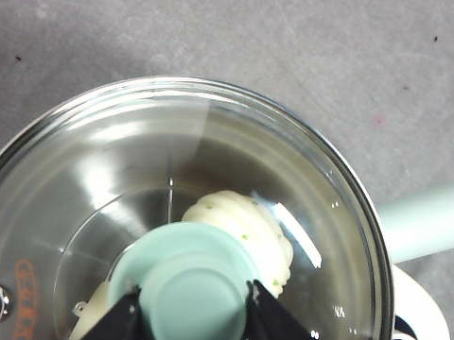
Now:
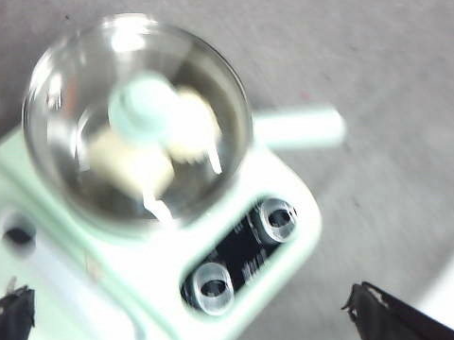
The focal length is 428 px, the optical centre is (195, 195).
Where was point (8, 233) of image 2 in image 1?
out of view
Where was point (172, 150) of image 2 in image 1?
hidden
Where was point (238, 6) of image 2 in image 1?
[264, 0]
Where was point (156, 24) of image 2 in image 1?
[161, 101]
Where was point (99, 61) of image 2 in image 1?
[66, 179]
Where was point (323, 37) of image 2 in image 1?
[390, 28]
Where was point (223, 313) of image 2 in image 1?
out of view
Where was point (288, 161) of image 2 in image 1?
hidden
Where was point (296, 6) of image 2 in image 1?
out of view
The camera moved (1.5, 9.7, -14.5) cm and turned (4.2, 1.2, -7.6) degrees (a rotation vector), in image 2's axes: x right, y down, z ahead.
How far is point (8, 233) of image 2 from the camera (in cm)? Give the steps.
Same point in image 1: out of view, so can't triangulate
Estimated depth ≈ 28.5 cm
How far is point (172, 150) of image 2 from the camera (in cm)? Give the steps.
Same point in image 1: hidden, so can't triangulate
Estimated depth ≈ 32.0 cm
